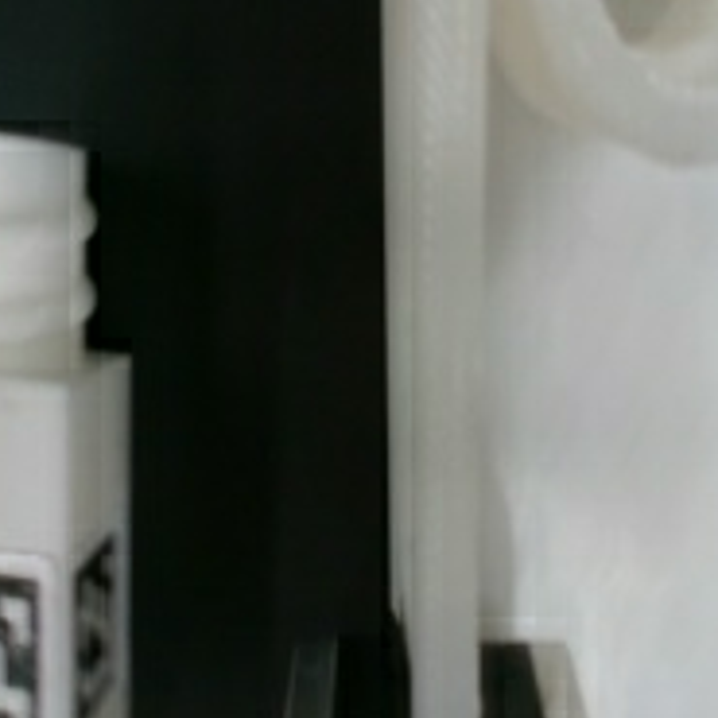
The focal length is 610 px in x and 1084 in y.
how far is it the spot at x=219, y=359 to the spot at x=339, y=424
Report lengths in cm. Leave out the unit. 3.0
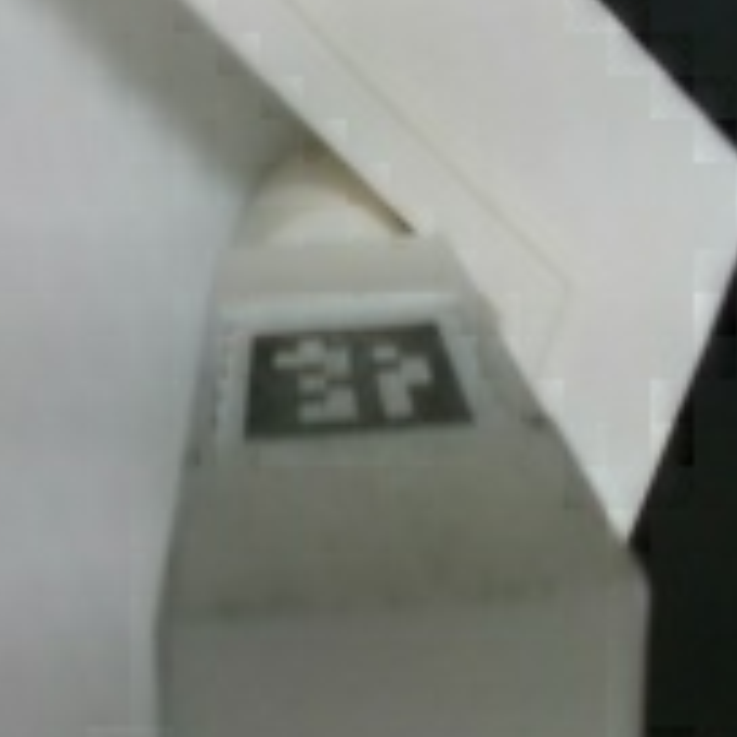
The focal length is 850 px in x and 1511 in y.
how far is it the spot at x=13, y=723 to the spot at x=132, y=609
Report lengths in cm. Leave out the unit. 2.6
